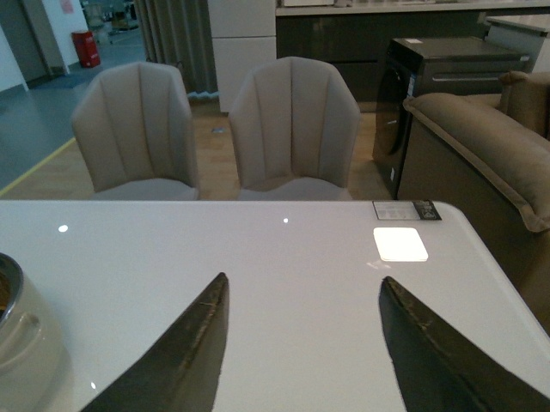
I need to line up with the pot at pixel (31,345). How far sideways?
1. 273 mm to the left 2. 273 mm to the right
1. 273 mm to the left

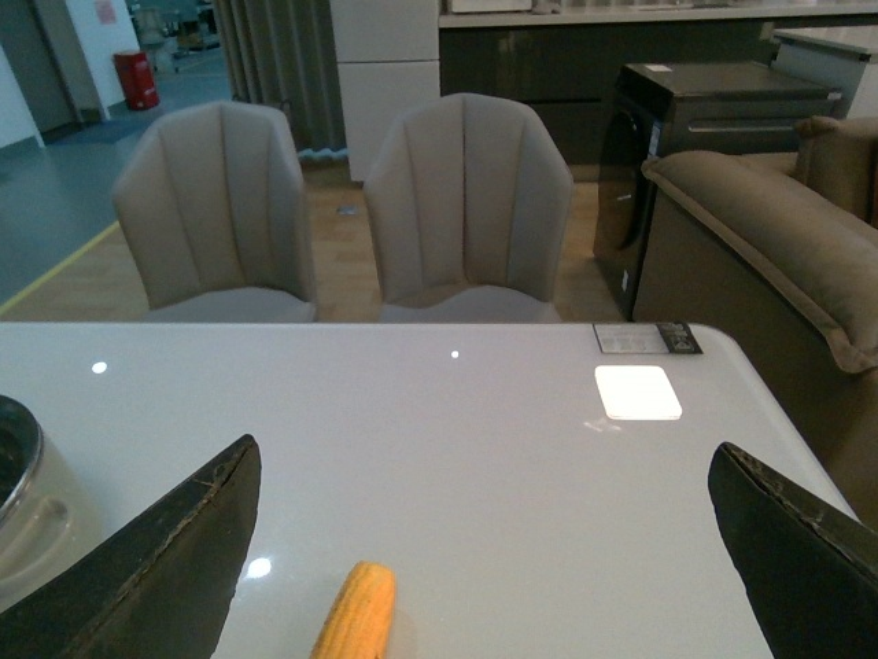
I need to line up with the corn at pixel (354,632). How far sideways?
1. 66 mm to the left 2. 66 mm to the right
1. 66 mm to the left

